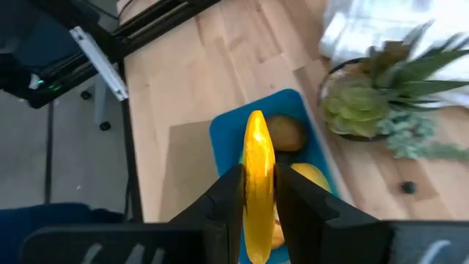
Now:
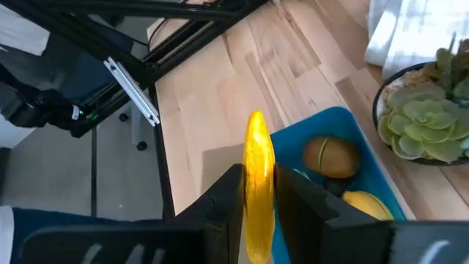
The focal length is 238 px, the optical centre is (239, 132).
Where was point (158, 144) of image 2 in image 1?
[126, 119]
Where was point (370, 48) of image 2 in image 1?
[323, 42]
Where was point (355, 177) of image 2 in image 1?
[302, 151]
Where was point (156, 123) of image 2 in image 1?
[124, 98]
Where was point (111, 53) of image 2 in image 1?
[80, 22]
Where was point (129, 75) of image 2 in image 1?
[98, 47]
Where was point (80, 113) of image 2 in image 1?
[40, 82]
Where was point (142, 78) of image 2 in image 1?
[111, 52]
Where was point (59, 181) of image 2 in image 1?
[6, 160]
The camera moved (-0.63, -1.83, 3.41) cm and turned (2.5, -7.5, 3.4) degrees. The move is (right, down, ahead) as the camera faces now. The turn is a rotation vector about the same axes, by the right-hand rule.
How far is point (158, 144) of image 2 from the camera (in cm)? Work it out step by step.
In image 1: (126, 119)
Lens distortion: small
Without the rotation = (126, 119) rotated by (-2.5, 7.5, -3.4) degrees = (162, 135)
Parallax in y = 135 - 144 = -9 px, too small to triangulate
Depth ≈ 47.3 cm
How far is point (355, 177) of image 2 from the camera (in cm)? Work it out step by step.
In image 1: (302, 151)
Lens distortion: small
Without the rotation = (302, 151) rotated by (-2.5, 7.5, -3.4) degrees = (338, 158)
Parallax in y = 158 - 177 = -19 px
Pixels from centre = 158 - 132 = 26 px
Depth = (focal length × move down - pixels from centre × move ahead) / parallax = (238 × (-1.83) - 26 × 3.41) / (-19) = (-435.54 - 88.66) / (-19) = -524.2 / (-19) = 27.6 cm
